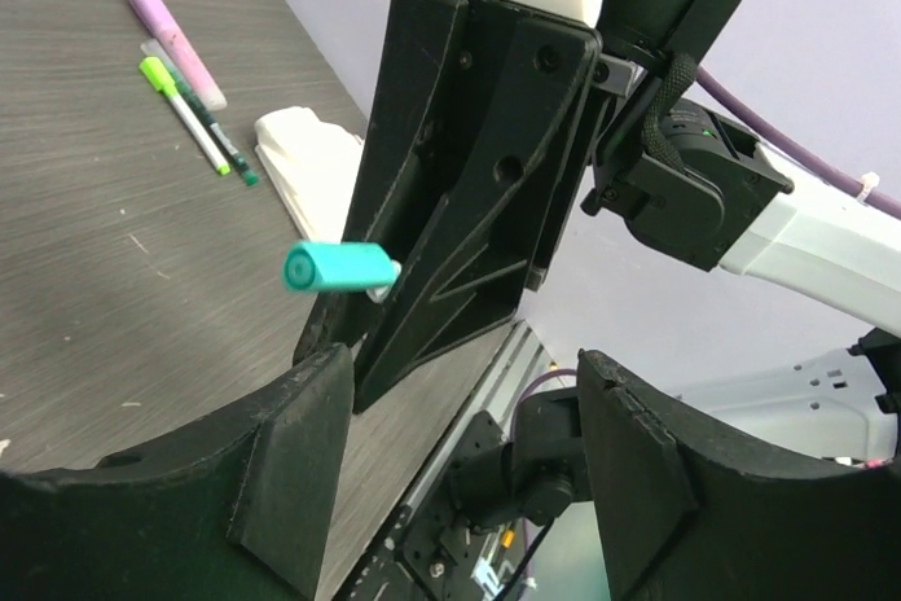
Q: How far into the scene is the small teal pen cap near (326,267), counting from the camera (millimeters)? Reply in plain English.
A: From the lens, the small teal pen cap near (326,267) is about 132 mm away.
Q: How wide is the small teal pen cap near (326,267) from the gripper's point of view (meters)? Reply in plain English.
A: The width across the small teal pen cap near (326,267) works out to 0.012 m.
